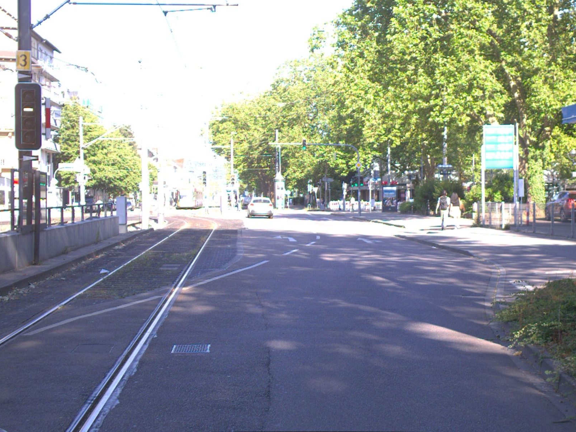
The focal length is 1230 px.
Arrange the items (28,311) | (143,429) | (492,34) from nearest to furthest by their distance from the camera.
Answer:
1. (143,429)
2. (28,311)
3. (492,34)

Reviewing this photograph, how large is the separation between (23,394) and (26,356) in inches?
101

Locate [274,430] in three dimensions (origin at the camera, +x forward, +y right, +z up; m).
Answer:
(8.27, -0.09, -1.42)

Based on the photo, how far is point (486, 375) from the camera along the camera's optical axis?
426 inches

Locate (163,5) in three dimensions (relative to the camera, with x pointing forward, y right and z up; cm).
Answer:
(2475, -249, 420)

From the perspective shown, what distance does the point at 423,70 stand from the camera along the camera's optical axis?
68.7m

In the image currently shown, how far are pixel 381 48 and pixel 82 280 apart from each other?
4766 centimetres

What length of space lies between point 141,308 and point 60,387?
7.08m

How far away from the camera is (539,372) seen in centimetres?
1105

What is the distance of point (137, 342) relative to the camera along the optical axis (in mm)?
13170

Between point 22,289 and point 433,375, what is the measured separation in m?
9.92

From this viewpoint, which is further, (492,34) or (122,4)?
(492,34)

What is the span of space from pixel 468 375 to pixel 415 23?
5535cm

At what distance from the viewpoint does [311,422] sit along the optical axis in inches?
340

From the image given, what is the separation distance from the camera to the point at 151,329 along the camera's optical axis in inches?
567

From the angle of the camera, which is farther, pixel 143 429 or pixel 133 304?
pixel 133 304

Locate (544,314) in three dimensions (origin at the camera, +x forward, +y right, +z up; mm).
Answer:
(13848, 2893, -1100)

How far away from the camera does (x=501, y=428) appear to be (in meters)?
8.41

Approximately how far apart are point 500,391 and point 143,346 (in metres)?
4.33

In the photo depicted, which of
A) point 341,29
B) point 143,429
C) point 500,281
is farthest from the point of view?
point 341,29

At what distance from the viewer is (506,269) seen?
26.8 m

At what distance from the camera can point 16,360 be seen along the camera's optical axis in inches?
464

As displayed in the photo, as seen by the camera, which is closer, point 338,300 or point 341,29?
point 338,300
